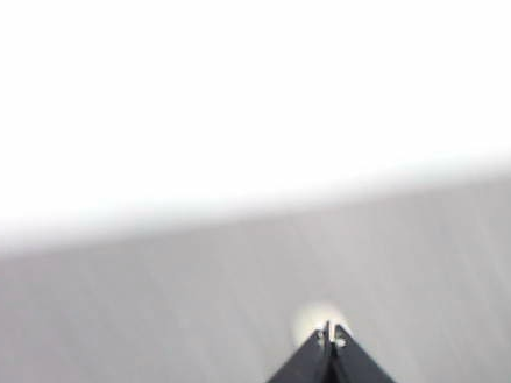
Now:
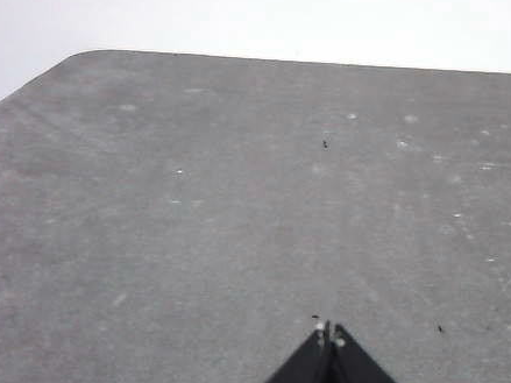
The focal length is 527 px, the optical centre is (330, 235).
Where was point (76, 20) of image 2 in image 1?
out of view
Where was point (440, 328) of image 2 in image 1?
out of view
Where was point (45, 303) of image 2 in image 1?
out of view
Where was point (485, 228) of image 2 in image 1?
out of view
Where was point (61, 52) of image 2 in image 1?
out of view
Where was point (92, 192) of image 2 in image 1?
out of view
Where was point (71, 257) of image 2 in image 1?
out of view
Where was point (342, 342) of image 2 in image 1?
on the gripper
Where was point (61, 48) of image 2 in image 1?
out of view
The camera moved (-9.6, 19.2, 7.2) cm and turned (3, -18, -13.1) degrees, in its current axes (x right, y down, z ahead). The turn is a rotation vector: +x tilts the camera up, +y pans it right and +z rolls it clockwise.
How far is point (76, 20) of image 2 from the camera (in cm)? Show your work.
Same point in image 1: out of view, so can't triangulate
Estimated depth ≈ 71.0 cm
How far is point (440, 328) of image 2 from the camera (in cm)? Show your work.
Same point in image 1: out of view, so can't triangulate
Estimated depth ≈ 30.7 cm
